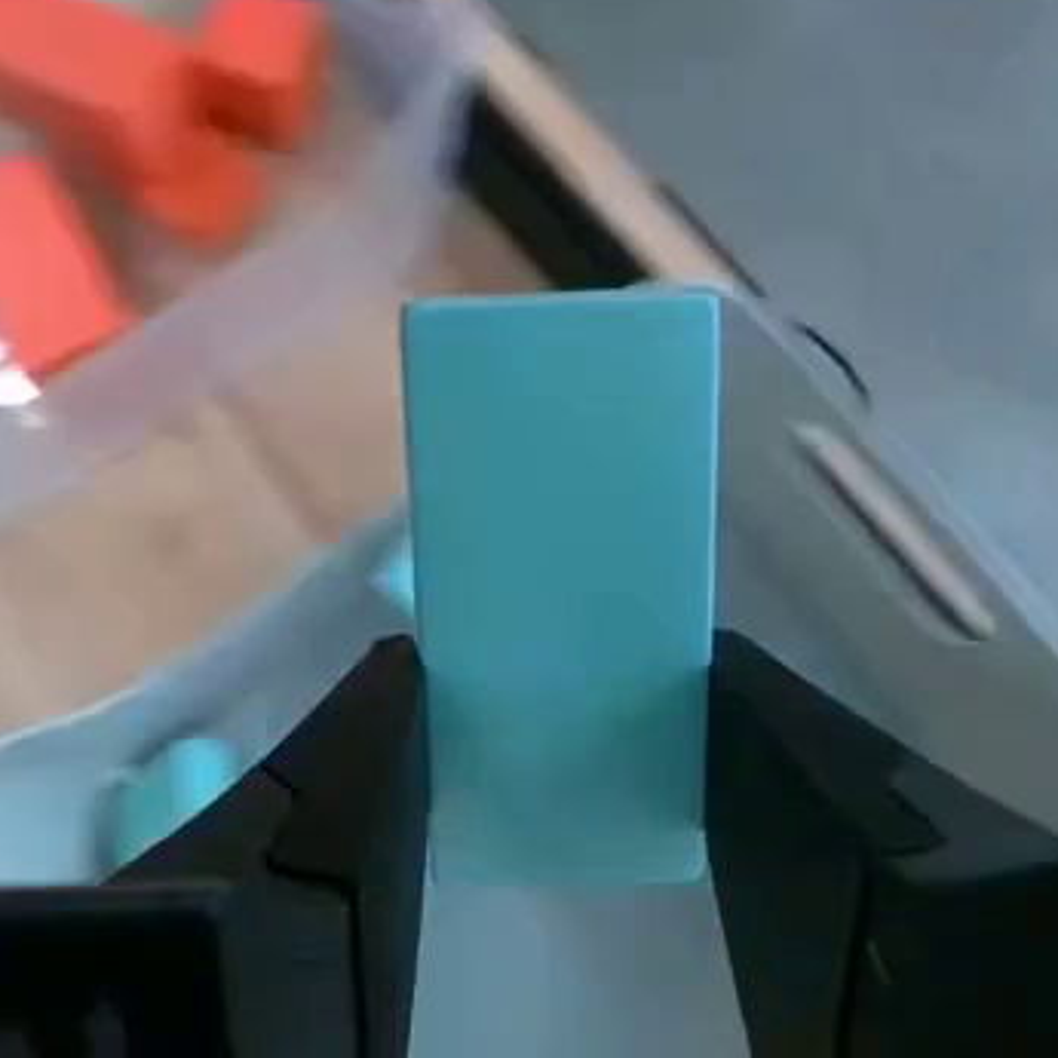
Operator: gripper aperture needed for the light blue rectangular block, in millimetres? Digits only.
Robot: 28
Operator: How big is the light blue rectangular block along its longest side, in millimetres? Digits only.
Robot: 59
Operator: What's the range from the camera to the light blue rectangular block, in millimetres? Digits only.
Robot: 91
